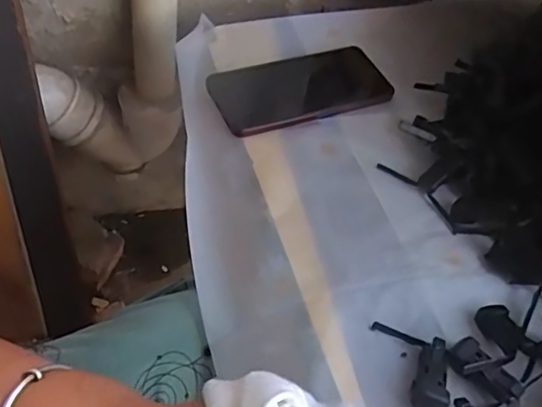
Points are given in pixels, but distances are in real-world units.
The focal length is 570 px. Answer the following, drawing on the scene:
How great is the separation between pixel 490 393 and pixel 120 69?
0.561 metres

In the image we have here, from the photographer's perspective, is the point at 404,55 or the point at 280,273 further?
the point at 404,55

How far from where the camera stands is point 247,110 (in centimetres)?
49.5

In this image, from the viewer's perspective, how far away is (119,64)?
709 mm

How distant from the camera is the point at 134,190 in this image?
0.934 m

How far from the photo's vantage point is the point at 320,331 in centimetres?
38.2

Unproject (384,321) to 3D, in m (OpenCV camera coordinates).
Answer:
(0.078, 0.080, 0.390)

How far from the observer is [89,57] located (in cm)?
69.3

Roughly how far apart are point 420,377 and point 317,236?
126mm

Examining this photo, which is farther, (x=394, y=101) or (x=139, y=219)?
(x=139, y=219)

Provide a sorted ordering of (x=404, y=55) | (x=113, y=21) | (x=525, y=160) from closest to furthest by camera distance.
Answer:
(x=525, y=160)
(x=404, y=55)
(x=113, y=21)

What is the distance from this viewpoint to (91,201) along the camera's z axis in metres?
0.918

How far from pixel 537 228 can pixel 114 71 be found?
52.1 cm

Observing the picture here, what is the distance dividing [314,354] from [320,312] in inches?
1.18

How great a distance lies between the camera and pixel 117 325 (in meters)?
0.434

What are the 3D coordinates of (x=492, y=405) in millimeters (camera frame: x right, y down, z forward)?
(141, 128, 362)

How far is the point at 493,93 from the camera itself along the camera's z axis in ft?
1.683

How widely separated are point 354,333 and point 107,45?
0.482 metres

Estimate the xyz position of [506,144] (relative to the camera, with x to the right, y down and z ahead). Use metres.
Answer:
(0.197, -0.049, 0.475)

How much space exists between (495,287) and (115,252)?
627 millimetres

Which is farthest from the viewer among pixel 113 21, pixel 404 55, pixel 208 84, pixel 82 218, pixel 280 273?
pixel 82 218

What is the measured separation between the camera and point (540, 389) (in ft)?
1.215
